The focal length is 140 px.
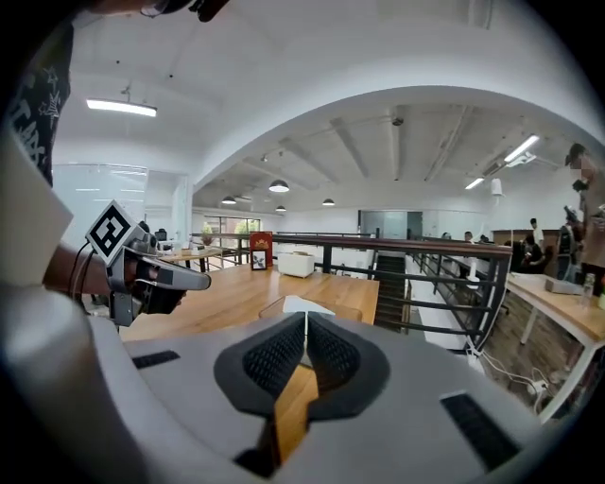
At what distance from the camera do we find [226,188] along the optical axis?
6265 mm

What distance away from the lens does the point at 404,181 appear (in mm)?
5309

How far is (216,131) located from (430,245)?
3.869 m

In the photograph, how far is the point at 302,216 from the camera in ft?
24.912

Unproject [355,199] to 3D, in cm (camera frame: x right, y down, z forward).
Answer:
(243.3, -190.6, 643.3)

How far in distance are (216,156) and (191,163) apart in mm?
1331

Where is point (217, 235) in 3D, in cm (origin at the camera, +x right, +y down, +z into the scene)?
(-129.8, -6.4, 195.3)

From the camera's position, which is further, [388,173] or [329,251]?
[388,173]

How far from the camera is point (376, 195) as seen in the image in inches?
235.11

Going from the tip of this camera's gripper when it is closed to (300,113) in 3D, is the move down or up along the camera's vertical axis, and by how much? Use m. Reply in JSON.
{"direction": "up", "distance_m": 1.317}

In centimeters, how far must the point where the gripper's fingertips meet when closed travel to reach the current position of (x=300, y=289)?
61.1

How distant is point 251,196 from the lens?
6987 millimetres

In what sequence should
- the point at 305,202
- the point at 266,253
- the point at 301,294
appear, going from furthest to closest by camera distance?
the point at 305,202, the point at 266,253, the point at 301,294

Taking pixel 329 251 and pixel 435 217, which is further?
pixel 435 217

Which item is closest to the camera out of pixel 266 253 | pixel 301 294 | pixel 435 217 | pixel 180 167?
pixel 301 294

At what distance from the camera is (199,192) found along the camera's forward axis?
5.412 meters

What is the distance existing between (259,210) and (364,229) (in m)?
5.417

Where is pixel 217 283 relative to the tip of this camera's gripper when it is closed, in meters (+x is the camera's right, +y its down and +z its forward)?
(-0.474, 0.186, 0.600)

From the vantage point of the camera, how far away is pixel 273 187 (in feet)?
12.117

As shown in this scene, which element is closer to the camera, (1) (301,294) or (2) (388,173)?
(1) (301,294)

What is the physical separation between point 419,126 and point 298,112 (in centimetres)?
339.4

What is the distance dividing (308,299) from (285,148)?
4580 mm

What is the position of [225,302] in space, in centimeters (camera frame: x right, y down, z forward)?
(-32.1, 25.6, 51.1)

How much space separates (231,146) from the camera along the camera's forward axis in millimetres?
1890

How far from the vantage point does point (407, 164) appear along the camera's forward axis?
4204mm

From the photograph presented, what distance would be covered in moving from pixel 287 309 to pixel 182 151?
4.315 meters

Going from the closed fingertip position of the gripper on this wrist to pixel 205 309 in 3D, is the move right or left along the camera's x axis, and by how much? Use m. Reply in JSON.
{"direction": "left", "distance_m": 0.363}
